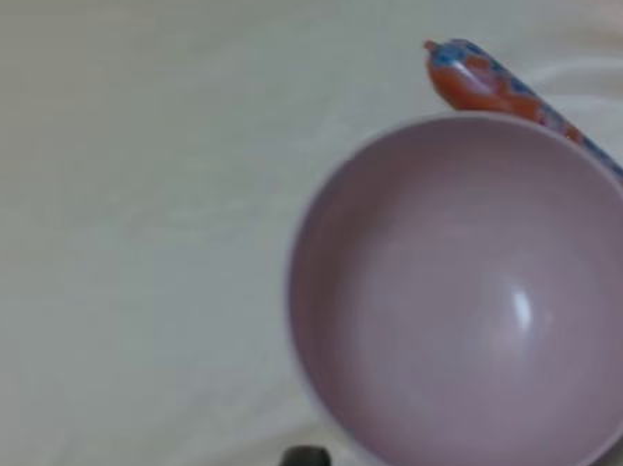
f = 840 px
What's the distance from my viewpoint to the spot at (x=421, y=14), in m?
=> About 0.433 metres from the camera.
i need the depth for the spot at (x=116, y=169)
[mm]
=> Around 408 millimetres.
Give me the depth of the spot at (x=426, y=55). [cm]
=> It's 42.6 centimetres away.
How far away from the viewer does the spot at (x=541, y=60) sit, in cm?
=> The spot at (x=541, y=60) sits about 42.6 centimetres away.
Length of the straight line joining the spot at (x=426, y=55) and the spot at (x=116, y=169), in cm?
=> I get 16.3 centimetres.
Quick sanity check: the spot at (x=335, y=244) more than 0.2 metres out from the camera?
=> Yes.
